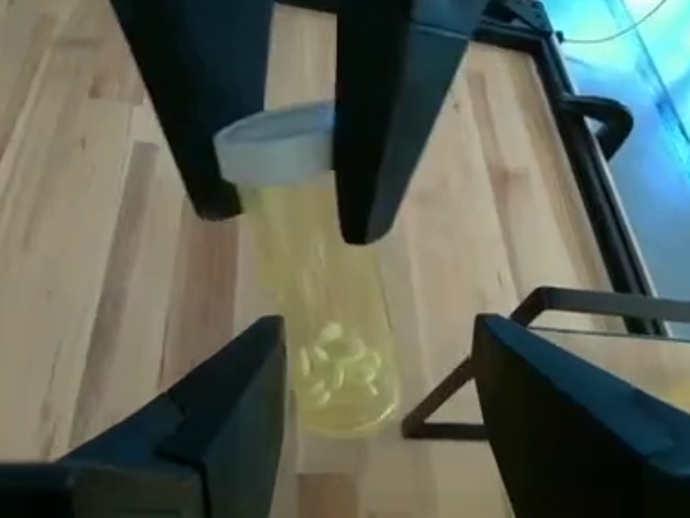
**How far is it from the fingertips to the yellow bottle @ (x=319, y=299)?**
Approximately 0.015 metres

